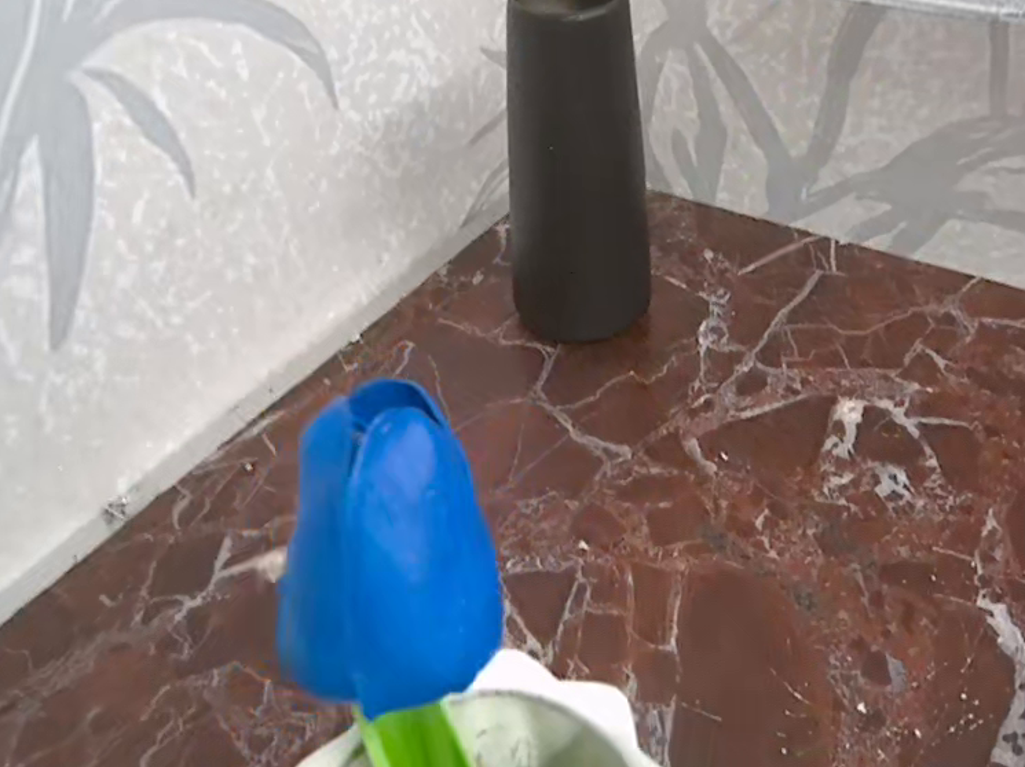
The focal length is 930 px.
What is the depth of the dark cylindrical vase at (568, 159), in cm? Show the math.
Physical span ≈ 8.2 cm
Endpoints: (510, 162), (642, 156)
Span in pixels = √((642 - 510)² + (162 - 156)²) = 132 px
Depth = focal length × physical span / span in pixels = 930 × 8.2 / 132 = 57.8 cm
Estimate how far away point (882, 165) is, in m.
0.735
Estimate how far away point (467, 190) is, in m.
0.799
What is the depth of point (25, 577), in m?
0.531
